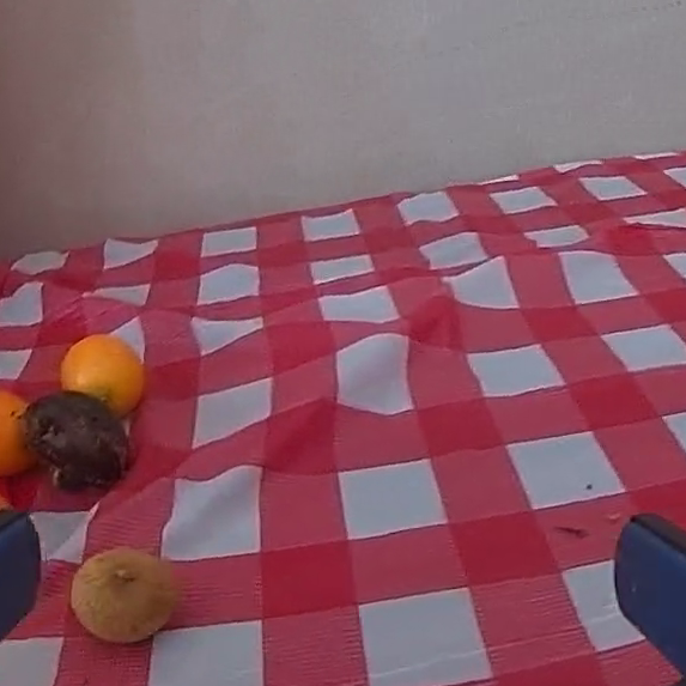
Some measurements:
Sorting the yellow-brown fruit @ column 126, row 594 and the dark wrinkled fruit @ column 78, row 441 by pixel row counted from the top, smallest first, which ends up first in the list: the dark wrinkled fruit @ column 78, row 441 or the yellow-brown fruit @ column 126, row 594?
the dark wrinkled fruit
If a curtain were drawn across the photo starting from the right edge, would the yellow-brown fruit @ column 126, row 594 be hidden before the centre is?
no
